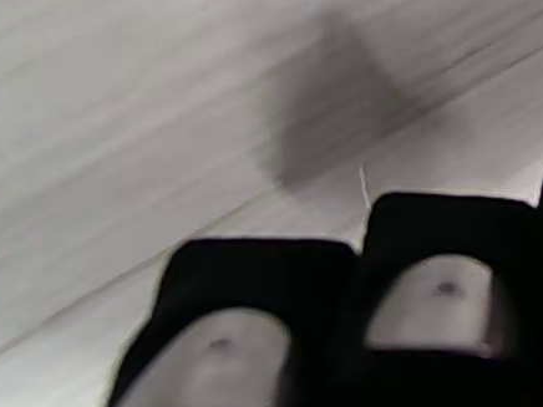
Is pixel (16, 284) nearer than 50 millimetres to the camera or not?
=> no
Which has the lower depth value, pixel (74, 1) or pixel (203, 183)?
=> pixel (74, 1)
Camera distance of pixel (69, 106)? Give it in millimeters. No need to be exact.
=> 99
